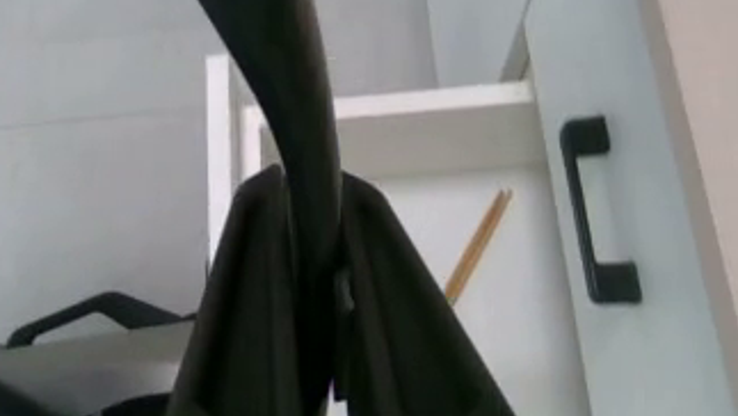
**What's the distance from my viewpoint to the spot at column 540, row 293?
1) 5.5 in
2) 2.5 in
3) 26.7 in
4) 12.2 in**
3

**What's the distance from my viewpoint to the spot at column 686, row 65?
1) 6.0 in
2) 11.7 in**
2

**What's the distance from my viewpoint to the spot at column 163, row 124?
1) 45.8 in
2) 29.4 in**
1

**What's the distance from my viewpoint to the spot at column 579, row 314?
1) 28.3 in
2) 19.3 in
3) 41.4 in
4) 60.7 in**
2

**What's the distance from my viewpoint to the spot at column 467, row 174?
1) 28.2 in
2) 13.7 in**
1

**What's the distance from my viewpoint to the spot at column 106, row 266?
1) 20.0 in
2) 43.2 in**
2

